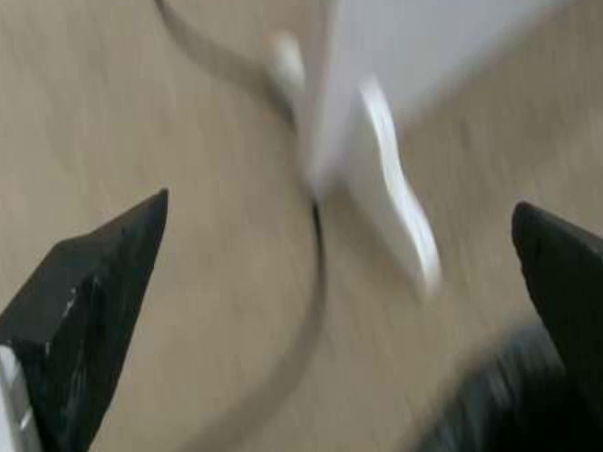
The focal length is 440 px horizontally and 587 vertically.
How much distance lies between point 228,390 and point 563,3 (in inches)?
24.94

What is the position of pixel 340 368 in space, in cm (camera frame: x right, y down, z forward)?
(3.9, 10.5, 43.9)

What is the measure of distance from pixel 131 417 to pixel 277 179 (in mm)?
246

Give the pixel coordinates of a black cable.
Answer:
[320,263]

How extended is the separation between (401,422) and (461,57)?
32.6 centimetres

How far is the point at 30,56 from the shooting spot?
0.58 m

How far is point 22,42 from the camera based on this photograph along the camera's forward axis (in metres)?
0.59

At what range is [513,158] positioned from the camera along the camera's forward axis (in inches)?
22.82

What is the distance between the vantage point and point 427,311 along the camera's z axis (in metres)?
0.48

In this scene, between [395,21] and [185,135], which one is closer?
[395,21]

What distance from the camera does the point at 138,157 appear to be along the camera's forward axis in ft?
1.72

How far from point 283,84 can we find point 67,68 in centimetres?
28.0

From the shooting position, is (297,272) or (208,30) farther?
(208,30)

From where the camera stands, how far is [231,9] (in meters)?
0.65

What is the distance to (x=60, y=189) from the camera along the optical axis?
496mm

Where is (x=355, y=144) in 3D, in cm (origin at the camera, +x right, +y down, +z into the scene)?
(5.9, -6.5, 47.1)

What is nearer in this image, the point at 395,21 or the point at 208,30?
the point at 395,21

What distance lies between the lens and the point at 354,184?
515 millimetres
